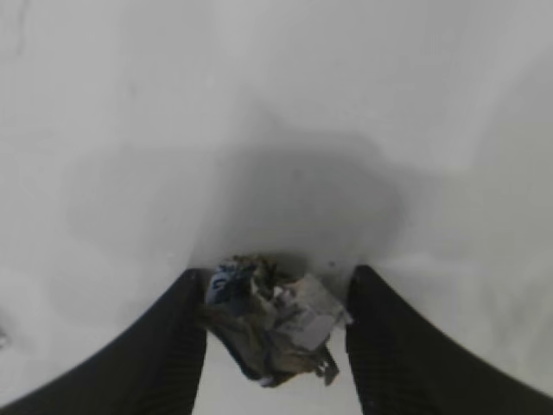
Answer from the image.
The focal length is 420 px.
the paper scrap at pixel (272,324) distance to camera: 4 in
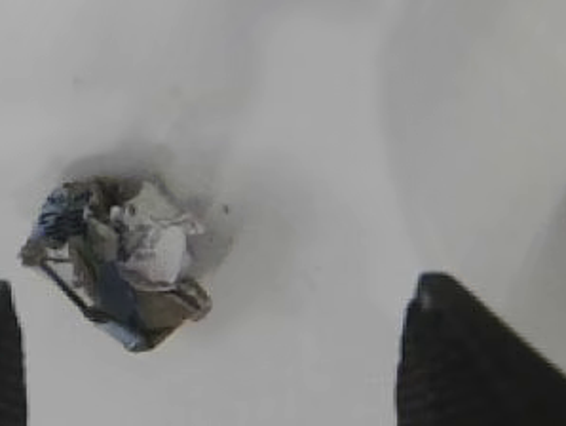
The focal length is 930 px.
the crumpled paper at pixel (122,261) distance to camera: 7 in
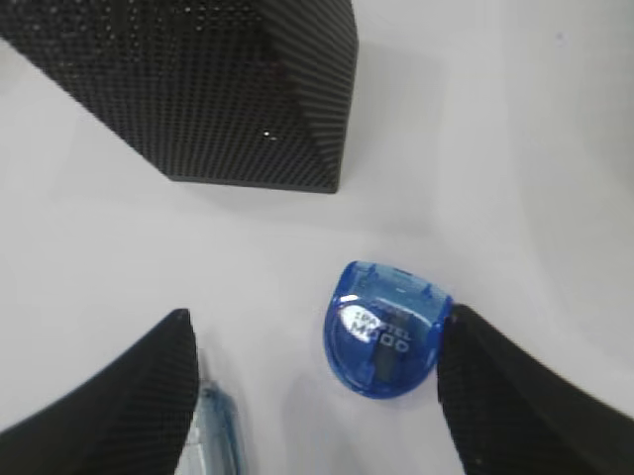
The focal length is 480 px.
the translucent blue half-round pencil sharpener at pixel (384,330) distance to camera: 6 in
